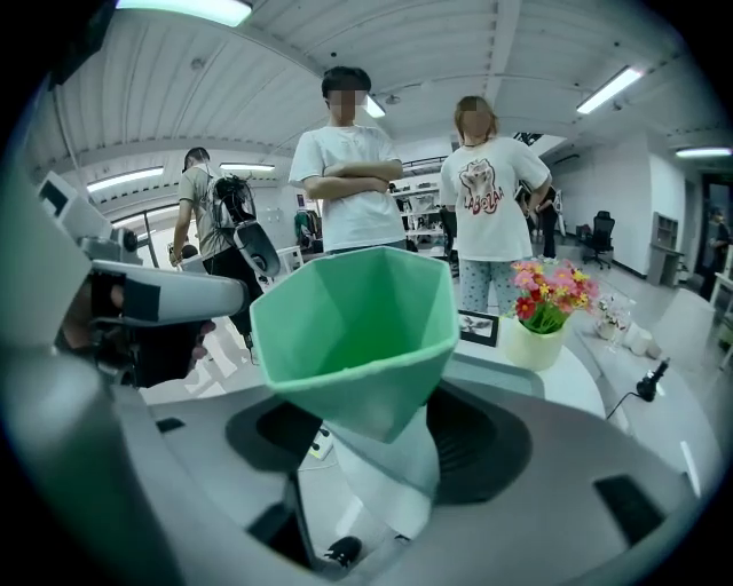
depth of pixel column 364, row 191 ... 0.631 meters.
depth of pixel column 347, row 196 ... 0.630 meters.
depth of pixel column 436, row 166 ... 2.720 meters.
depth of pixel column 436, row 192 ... 2.783 meters.
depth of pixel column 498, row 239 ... 0.693 meters.
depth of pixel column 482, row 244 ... 0.751 meters.
